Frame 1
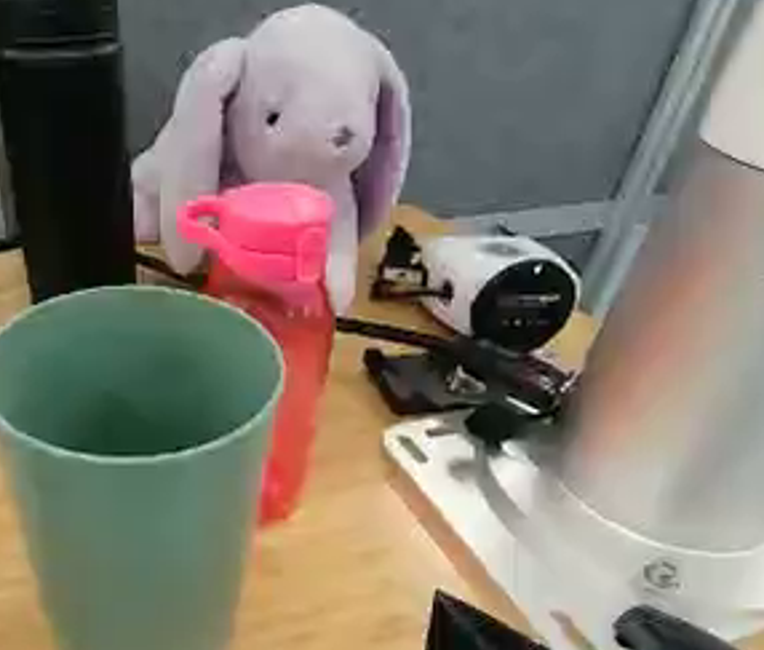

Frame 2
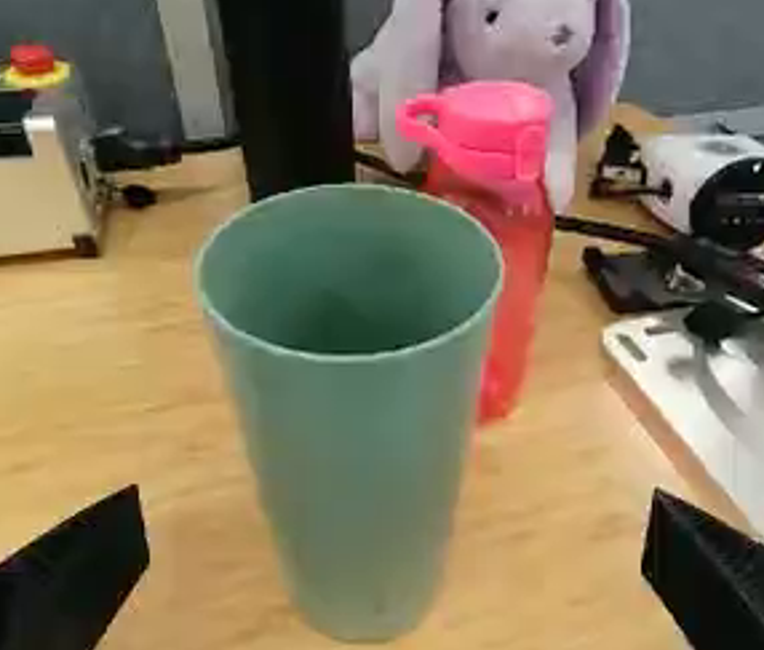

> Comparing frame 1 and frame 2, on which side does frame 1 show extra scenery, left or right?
right
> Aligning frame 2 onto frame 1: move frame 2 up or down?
down
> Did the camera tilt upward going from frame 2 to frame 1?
yes
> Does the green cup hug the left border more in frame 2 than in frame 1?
no
